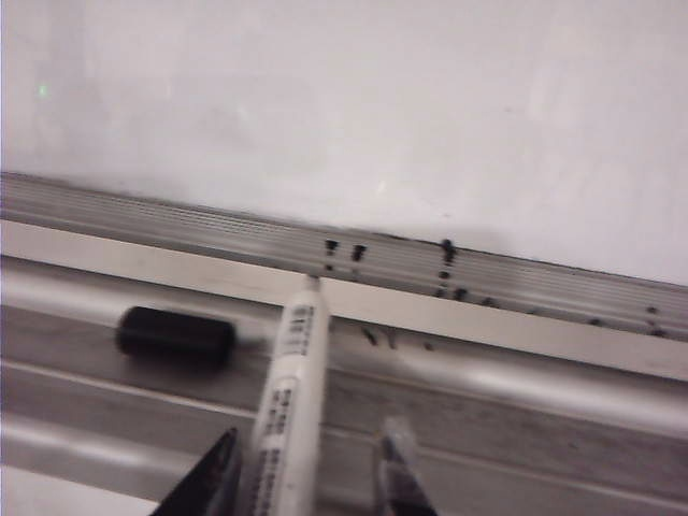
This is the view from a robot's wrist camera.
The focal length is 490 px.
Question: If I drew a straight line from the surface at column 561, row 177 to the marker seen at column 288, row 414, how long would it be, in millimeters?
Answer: Between the surface at column 561, row 177 and the marker seen at column 288, row 414, the distance is 98 mm.

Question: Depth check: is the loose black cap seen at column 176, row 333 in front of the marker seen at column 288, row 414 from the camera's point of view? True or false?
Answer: false

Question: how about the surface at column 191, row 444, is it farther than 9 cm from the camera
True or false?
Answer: true

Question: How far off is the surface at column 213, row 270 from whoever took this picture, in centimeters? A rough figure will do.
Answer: The range from the camera to the surface at column 213, row 270 is 17 cm.

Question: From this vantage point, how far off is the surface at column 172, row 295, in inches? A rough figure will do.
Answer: Along the camera's viewing axis, the surface at column 172, row 295 is 7 in out.

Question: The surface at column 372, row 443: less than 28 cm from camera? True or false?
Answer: true

